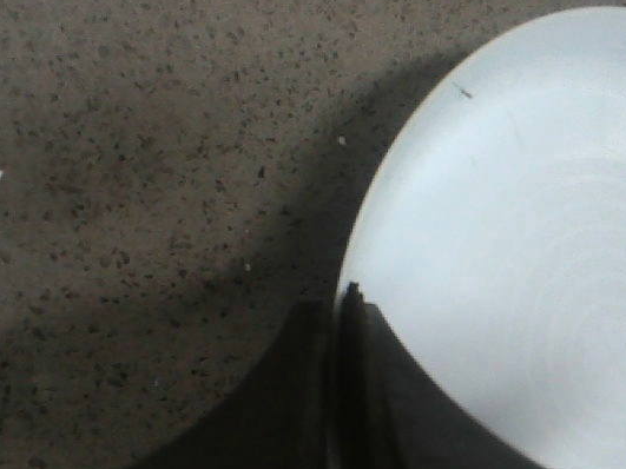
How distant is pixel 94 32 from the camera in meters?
0.156

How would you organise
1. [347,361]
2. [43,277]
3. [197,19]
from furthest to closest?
[197,19] > [43,277] > [347,361]

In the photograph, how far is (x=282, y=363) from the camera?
9.6cm

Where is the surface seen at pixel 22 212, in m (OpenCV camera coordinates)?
(-0.071, -0.005, 0.145)

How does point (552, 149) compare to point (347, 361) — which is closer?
point (347, 361)

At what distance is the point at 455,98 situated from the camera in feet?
0.518

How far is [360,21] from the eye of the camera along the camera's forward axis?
185 millimetres

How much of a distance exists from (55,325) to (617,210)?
0.164 m

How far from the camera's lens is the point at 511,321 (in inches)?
6.47

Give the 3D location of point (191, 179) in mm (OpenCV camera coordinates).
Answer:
(-33, -15, 159)

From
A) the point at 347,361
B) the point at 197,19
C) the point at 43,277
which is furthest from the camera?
the point at 197,19

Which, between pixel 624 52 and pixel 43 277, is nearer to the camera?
pixel 43 277

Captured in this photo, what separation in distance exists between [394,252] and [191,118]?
0.220 ft

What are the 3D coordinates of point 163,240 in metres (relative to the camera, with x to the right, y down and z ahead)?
(-0.039, 0.002, 0.155)

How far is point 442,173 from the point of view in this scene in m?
0.160

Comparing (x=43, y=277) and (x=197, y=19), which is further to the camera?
(x=197, y=19)

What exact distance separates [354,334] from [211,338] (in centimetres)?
5.7

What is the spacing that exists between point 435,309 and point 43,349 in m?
0.099

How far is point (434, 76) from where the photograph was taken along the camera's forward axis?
191 millimetres

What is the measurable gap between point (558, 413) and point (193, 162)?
0.126 m

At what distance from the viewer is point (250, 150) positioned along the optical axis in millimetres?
166

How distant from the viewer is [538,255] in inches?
6.64

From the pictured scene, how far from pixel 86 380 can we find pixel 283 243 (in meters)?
0.060
